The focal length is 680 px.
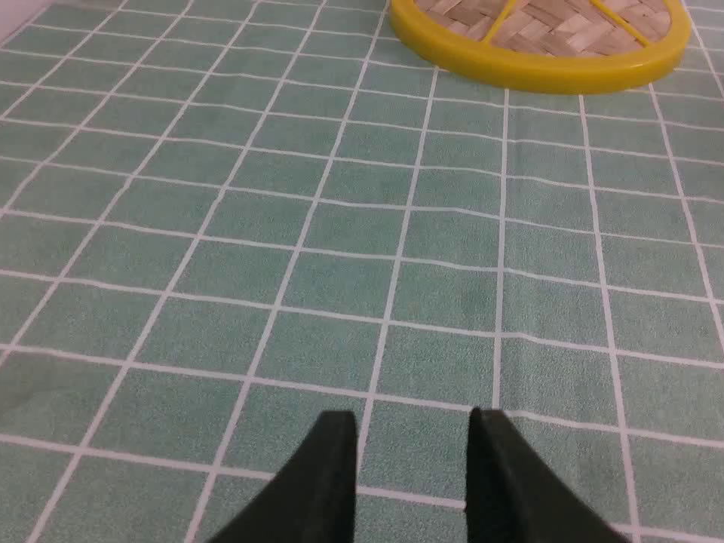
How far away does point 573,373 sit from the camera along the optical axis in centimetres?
27.4

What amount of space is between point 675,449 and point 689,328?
0.066m

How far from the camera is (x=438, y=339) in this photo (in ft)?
0.936

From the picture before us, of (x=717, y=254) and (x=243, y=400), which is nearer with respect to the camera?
(x=243, y=400)

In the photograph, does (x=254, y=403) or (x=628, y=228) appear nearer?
(x=254, y=403)

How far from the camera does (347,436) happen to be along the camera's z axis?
10.4 centimetres

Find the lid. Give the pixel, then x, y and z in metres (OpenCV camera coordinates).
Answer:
(541, 68), at (0.113, -0.127, 0.426)

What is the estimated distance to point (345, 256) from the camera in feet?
1.053

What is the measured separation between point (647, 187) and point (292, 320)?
0.211 m

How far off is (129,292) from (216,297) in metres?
0.038

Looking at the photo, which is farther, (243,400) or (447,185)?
(447,185)

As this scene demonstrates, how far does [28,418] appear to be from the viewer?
253 mm

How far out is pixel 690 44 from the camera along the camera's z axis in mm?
497

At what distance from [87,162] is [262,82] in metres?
0.124

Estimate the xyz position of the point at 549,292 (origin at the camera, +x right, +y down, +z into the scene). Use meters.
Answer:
(0.085, 0.010, 0.307)

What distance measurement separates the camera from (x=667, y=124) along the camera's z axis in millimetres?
415

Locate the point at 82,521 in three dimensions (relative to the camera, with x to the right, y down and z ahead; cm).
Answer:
(-9.1, 8.2, 22.6)

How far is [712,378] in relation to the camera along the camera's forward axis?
0.898 ft
